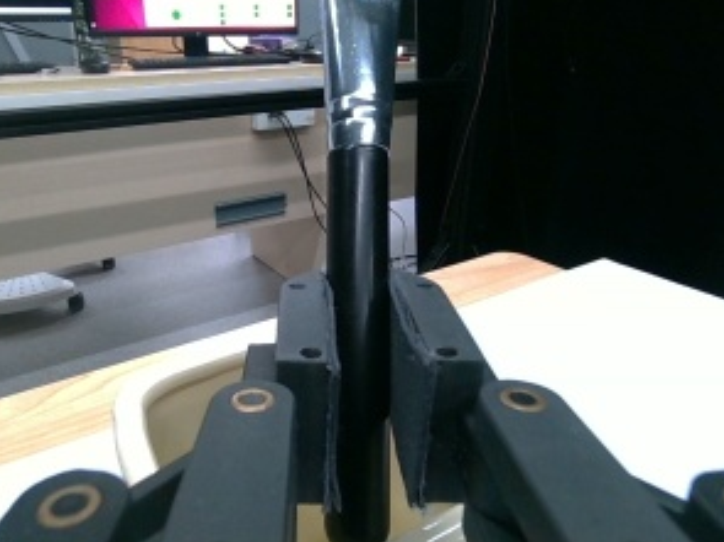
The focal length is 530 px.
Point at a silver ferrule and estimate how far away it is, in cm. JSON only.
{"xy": [347, 35], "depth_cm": 10.7}
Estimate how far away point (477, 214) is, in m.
1.34
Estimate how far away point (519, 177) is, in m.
1.33
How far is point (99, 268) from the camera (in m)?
2.04
